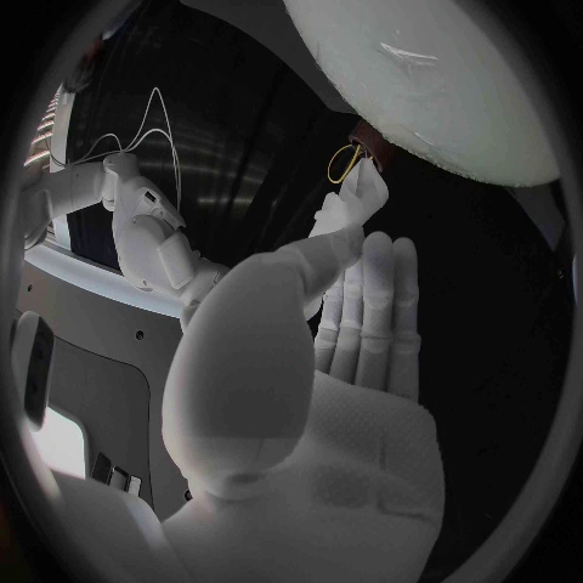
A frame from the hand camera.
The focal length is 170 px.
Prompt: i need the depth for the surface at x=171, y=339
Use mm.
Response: about 1090 millimeters

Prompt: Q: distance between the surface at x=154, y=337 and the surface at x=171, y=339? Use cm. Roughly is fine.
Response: about 14 centimeters

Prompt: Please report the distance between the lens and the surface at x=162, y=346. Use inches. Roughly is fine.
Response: about 40 inches

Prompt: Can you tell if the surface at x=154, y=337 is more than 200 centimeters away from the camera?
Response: nope

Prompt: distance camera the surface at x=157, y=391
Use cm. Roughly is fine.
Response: about 84 centimeters

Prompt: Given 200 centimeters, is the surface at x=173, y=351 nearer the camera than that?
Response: yep

